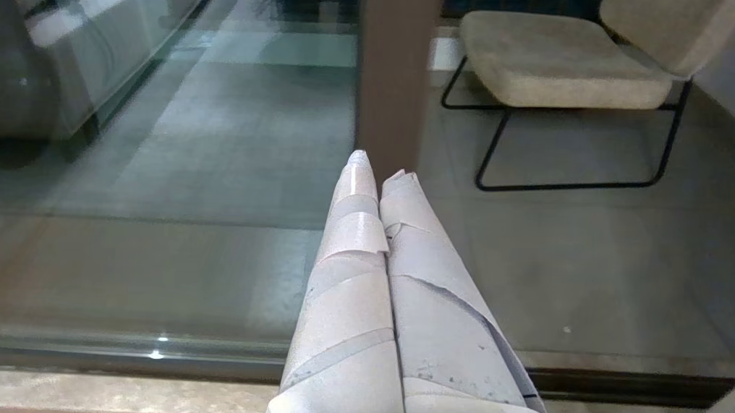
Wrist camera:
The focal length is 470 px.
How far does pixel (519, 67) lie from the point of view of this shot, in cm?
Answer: approximately 146.1 centimeters
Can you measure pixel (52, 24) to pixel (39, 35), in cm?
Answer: approximately 2.7 centimeters
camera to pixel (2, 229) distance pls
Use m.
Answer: approximately 0.788 meters
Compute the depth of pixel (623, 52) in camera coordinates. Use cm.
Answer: approximately 165.4 centimeters
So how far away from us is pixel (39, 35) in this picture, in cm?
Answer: approximately 59.7 centimeters
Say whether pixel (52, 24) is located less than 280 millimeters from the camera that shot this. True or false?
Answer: false
